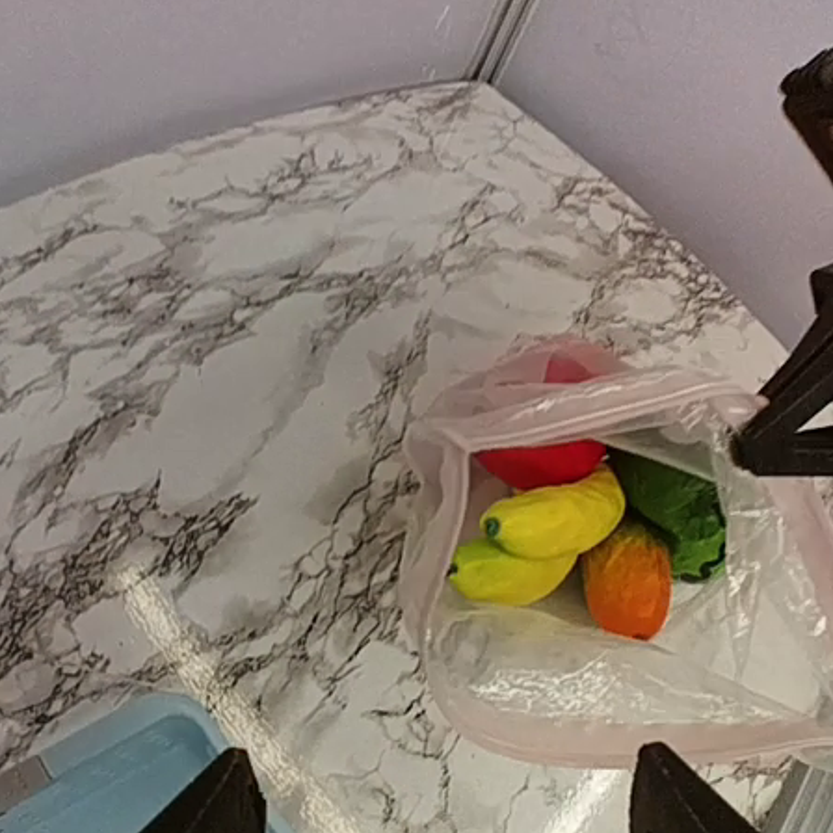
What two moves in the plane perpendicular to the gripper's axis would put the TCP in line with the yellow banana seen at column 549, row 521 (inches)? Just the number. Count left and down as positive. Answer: -1.8, 2.1
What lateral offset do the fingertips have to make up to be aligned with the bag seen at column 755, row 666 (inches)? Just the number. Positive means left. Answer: -8.9
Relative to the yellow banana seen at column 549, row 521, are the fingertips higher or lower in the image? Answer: lower
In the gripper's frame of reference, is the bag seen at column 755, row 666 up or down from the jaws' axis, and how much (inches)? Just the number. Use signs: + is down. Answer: 8.4
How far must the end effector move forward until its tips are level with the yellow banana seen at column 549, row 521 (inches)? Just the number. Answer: 6.8
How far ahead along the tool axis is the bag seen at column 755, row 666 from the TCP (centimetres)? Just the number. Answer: 23.3
